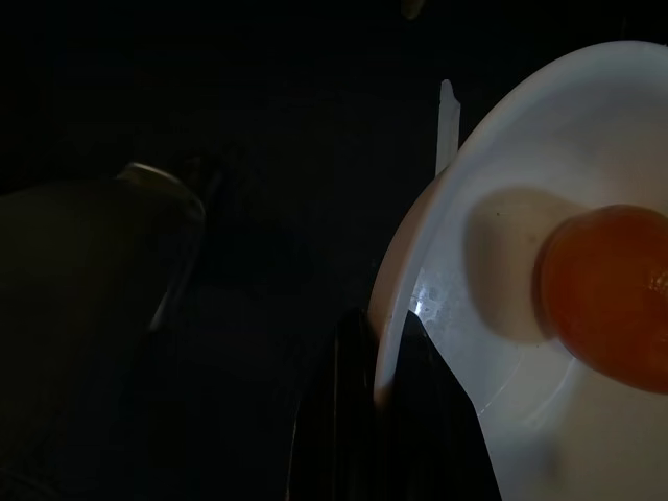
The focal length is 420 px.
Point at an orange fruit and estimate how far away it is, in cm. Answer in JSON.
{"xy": [605, 297], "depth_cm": 11.3}
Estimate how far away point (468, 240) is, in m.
0.126
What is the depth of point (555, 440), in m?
0.148
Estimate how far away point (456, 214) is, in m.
0.120
